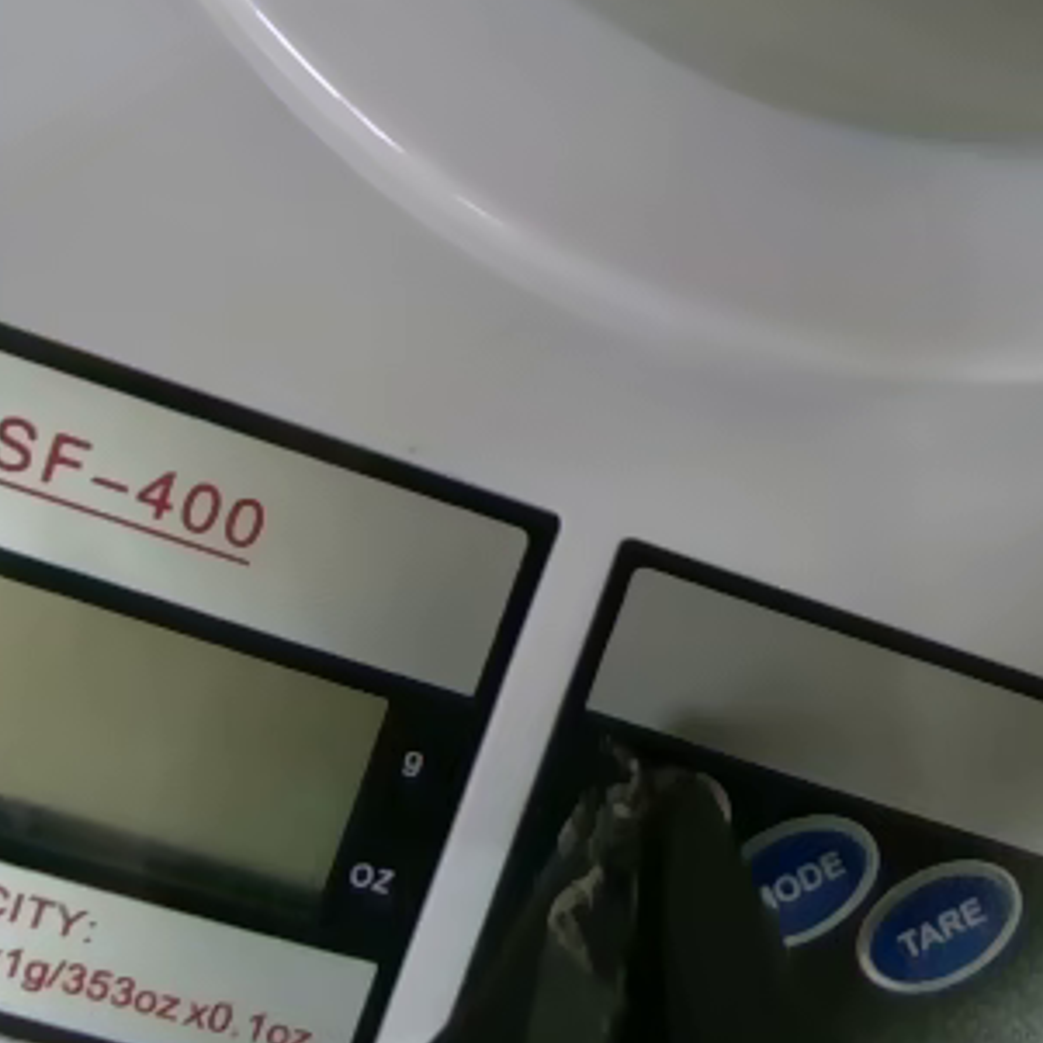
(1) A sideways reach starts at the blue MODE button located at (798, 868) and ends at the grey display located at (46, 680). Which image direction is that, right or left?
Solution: left
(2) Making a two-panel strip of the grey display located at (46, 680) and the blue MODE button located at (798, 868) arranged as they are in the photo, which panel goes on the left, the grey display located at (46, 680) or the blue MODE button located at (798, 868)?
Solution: the grey display
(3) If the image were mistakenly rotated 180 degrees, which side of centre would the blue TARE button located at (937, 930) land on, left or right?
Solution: left
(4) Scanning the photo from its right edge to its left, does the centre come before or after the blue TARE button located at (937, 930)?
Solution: after
